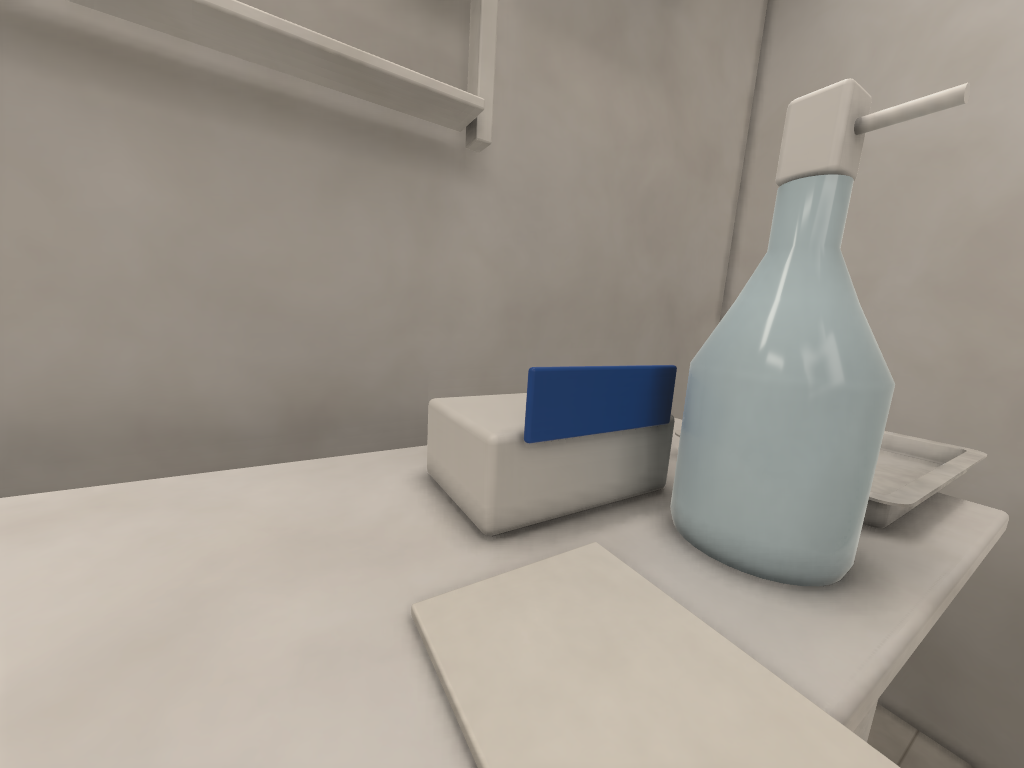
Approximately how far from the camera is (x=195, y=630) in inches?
12.04

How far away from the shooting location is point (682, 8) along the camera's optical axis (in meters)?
1.21

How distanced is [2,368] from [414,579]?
0.79 metres

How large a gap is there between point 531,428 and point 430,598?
19.6 centimetres

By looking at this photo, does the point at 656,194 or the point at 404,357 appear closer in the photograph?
the point at 404,357

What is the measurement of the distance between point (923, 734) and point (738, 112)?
2.13 meters

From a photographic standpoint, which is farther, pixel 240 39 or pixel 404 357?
pixel 404 357

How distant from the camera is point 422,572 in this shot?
39.1 cm

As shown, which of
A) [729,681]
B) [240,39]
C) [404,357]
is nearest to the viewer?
[729,681]

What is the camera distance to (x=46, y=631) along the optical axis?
0.30m

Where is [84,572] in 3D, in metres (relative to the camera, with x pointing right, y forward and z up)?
(-0.407, 0.362, -0.179)

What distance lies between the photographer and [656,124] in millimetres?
1239

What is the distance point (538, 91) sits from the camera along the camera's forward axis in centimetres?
100.7

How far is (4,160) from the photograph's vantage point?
1.894 ft

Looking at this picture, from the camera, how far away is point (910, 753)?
1.08 meters

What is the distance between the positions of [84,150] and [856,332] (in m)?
1.11

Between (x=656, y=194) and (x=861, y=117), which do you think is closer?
(x=861, y=117)

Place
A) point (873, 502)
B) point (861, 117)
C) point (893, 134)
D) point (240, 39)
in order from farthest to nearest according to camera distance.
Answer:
1. point (893, 134)
2. point (240, 39)
3. point (873, 502)
4. point (861, 117)

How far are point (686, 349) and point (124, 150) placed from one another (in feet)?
5.38

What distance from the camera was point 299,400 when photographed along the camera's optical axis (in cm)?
84.1

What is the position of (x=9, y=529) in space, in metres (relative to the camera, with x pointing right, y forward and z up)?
(-0.554, 0.419, -0.160)

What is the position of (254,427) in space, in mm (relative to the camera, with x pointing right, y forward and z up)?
(-546, 806, -92)

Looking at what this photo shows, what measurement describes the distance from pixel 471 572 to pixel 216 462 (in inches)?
26.99
